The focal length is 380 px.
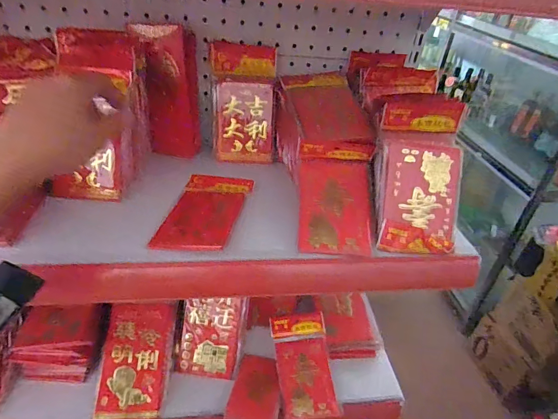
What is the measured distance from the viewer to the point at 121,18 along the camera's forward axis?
49.7 cm

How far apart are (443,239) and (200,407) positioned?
0.41 metres

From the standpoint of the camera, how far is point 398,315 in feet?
5.93

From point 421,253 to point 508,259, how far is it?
4.202 feet

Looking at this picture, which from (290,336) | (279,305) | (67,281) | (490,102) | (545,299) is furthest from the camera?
(490,102)

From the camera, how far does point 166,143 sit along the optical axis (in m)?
0.52

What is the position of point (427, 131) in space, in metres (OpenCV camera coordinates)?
(0.166, -0.087, 0.426)

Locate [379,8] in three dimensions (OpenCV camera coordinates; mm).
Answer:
(138, -275, 524)

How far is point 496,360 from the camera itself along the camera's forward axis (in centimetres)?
146.9

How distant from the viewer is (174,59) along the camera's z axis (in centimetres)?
49.1

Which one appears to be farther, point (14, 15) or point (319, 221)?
point (14, 15)

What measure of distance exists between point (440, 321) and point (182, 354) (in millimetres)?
1487

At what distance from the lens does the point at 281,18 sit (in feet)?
1.69

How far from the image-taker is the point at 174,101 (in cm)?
50.8

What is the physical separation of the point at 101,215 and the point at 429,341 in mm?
1720

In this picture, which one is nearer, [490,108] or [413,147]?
[413,147]

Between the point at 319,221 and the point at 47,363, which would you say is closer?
the point at 319,221

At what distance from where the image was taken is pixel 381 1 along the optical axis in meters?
0.52

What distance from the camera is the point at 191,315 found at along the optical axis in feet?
1.98

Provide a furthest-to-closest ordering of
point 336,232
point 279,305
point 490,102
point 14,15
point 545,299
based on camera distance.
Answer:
point 490,102 → point 545,299 → point 279,305 → point 14,15 → point 336,232

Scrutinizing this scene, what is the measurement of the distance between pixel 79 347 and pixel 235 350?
23.1cm

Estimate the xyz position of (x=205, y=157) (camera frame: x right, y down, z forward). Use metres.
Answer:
(-0.108, -0.075, 0.556)

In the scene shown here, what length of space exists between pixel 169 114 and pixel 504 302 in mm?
1464
